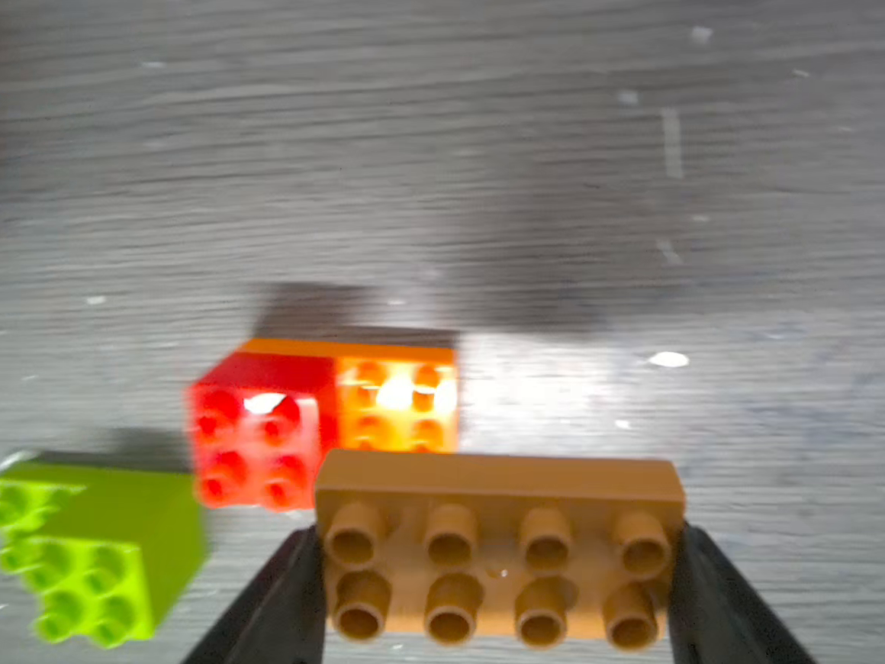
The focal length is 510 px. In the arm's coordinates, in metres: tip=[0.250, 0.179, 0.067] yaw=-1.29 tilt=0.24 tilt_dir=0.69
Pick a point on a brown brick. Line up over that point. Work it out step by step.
Brown brick: at (500, 491)
Spot straight below the gripper: (516, 553)
Gap right in the image ~ -0.003 m
Gap up in the image ~ 0.016 m
Image right, in the arm's axes = (cos(yaw), sin(yaw)) = (cos(-1.29), sin(-1.29)) = (0.277, -0.961)
Image up, in the arm's axes = (-sin(yaw), cos(yaw)) = (0.961, 0.277)
Move = gap right * image right + gap up * image up = -0.003 * (0.277, -0.961) + 0.016 * (0.961, 0.277) = (0.015, 0.007) m
Target = tip + move = (0.250, 0.179) + (0.015, 0.007) = (0.265, 0.186) m
Length of the move = sqrt(0.015**2 + 0.007**2) = 0.017 m
Already lined up (within 0.02 m)? 0.017 < 0.02, so yes
